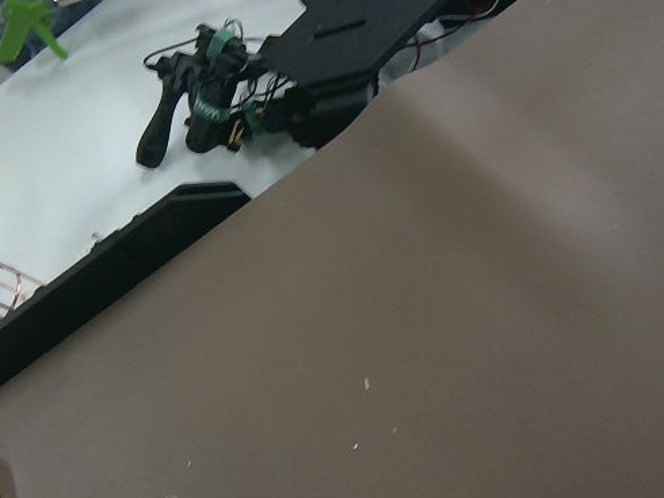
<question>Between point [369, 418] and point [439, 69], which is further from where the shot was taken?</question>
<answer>Point [439, 69]</answer>
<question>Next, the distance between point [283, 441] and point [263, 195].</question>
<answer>20.8 cm</answer>
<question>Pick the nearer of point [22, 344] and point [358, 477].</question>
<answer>Point [358, 477]</answer>
